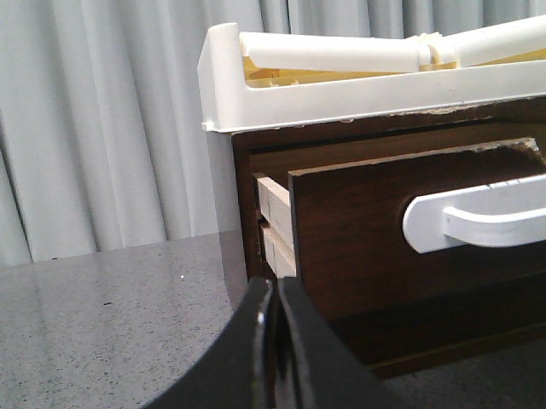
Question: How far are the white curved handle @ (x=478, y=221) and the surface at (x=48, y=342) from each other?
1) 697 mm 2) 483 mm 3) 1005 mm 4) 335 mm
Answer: 2)

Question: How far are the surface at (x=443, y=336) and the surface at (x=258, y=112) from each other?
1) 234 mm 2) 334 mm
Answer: 1)

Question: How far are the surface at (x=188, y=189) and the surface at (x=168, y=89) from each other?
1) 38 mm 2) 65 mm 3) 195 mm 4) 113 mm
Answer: 3)

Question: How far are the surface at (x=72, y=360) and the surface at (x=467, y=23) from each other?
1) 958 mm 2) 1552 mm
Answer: 1)

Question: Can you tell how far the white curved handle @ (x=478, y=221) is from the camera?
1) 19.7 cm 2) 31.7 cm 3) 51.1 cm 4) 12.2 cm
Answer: 1)

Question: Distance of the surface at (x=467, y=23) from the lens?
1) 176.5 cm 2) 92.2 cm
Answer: 2)

